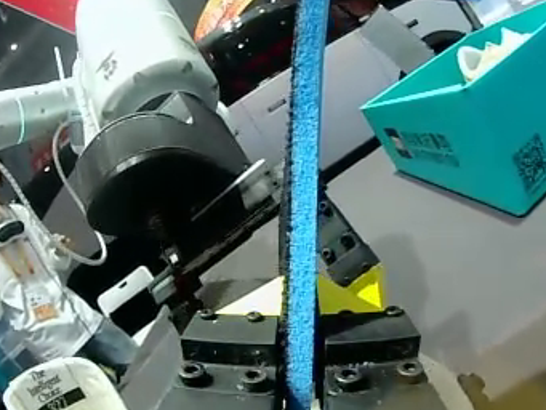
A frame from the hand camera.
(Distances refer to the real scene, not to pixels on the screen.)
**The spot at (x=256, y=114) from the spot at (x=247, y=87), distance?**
275 mm

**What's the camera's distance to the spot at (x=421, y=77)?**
566 mm

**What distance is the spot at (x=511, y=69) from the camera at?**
225 mm

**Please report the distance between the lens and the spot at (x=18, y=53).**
4327 mm

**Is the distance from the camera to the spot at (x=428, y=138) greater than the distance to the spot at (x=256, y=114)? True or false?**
False

